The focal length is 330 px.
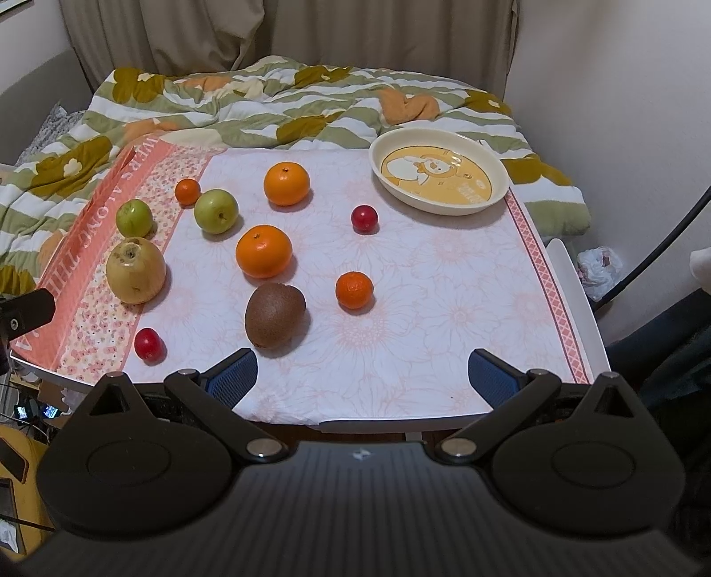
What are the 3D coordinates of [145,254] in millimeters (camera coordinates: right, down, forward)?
(-221, -20, 292)

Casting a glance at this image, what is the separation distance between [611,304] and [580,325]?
616 millimetres

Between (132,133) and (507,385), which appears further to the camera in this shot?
(132,133)

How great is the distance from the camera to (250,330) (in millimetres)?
274

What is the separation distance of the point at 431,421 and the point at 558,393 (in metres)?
0.19

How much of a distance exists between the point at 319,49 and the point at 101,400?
164.2 cm

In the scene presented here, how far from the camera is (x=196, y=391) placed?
7.6cm

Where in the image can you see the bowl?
(387, 175)

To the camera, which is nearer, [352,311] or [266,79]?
[352,311]

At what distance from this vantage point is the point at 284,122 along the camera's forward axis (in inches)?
34.97

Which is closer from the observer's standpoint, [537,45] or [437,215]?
[437,215]

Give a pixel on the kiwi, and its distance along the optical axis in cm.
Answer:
(274, 314), 27.4 cm

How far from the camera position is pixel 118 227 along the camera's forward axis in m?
0.34

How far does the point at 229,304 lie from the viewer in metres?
0.32

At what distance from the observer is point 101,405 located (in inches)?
2.45

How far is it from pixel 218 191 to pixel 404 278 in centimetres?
23.5

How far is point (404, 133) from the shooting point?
0.48 m

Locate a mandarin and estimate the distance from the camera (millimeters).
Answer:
[354, 290], 306 millimeters

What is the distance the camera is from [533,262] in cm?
36.6

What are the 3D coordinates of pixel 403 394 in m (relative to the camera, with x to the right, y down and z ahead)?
(0.038, 0.105, 0.272)
